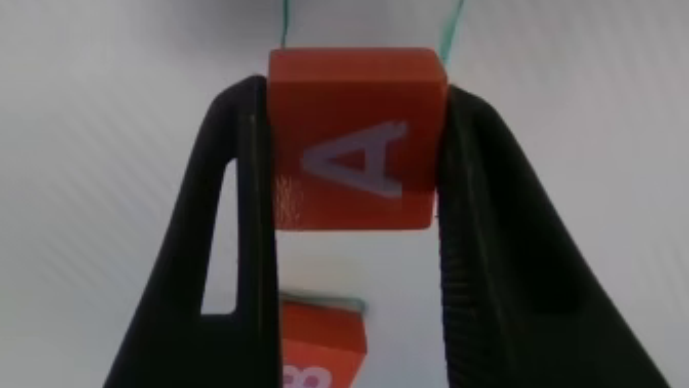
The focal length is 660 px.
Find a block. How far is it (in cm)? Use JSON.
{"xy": [355, 99], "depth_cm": 10.6}
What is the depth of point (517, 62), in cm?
15.6
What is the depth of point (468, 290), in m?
0.091
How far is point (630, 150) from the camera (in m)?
0.170
